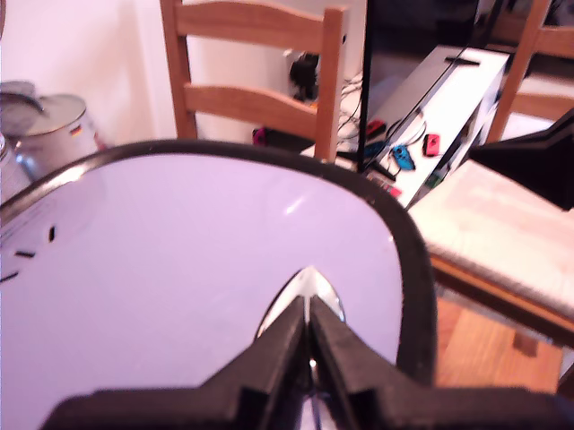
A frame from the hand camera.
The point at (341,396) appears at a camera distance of 3.1 in.
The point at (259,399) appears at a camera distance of 2.6 in.
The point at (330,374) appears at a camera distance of 3.5 in.
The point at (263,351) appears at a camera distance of 3.7 in.
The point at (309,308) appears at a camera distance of 4.7 in.
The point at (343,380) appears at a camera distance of 3.2 in.
